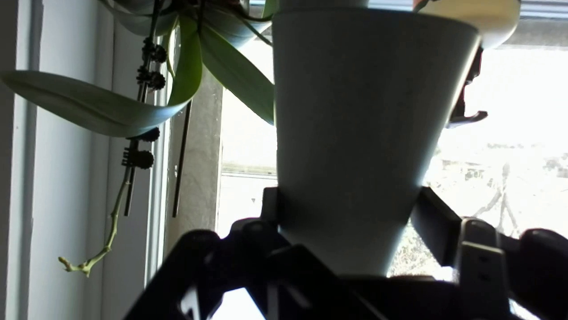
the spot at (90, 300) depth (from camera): 31.7 cm
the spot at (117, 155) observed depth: 31.3 cm
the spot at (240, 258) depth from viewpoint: 11.5 cm
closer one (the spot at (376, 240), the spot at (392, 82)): the spot at (392, 82)
